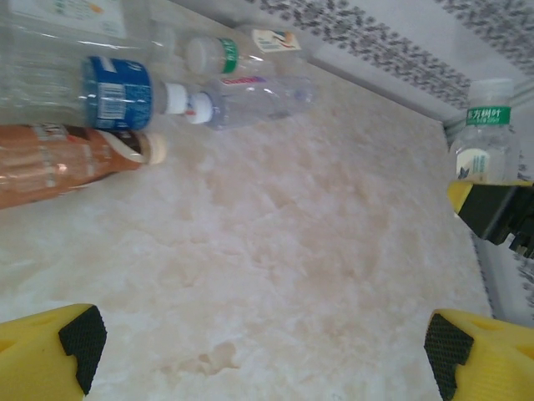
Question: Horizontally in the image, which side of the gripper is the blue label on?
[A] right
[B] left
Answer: B

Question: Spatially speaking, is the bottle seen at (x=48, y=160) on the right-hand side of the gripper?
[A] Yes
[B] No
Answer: B

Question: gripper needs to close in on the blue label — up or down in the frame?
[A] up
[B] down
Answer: A

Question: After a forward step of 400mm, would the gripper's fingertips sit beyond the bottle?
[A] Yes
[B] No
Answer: A

